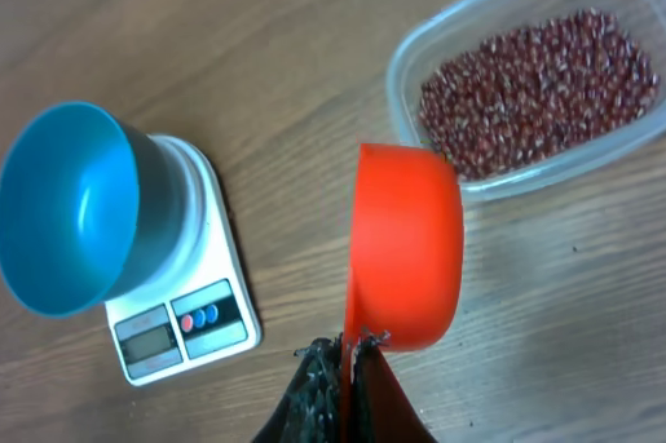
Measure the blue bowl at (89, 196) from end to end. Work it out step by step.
True size ≈ 16.4 cm
Edges: (26, 306), (133, 130)
Size in the image = √((133 - 26)² + (306 - 130)²) = 206 px
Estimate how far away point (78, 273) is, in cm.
37.0
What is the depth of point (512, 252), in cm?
29.3
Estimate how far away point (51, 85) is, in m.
0.504
